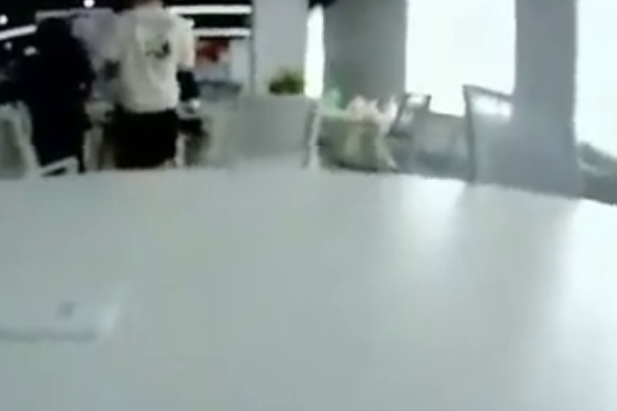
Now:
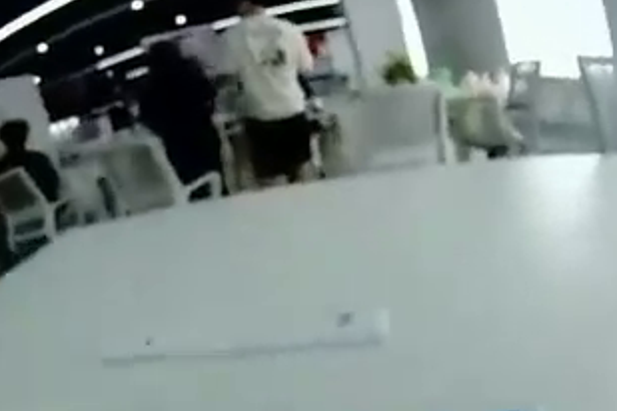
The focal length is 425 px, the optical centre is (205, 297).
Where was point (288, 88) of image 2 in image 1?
[165, 83]
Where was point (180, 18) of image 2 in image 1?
[88, 1]
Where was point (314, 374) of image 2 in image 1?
[5, 367]
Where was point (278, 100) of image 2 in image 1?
[152, 93]
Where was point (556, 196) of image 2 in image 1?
[404, 218]
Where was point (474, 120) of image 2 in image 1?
[352, 143]
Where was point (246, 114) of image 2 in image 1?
[118, 103]
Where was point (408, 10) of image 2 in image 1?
[317, 32]
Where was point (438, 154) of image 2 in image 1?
[300, 167]
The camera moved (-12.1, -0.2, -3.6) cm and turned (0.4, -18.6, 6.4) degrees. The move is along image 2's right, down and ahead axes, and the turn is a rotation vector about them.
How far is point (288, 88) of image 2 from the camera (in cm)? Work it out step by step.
In image 1: (165, 83)
Lens distortion: too large to triangulate
Depth by eye: about 222.9 cm
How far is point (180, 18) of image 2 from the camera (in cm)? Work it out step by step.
In image 1: (88, 1)
Lens distortion: too large to triangulate
Depth by eye: about 449.0 cm
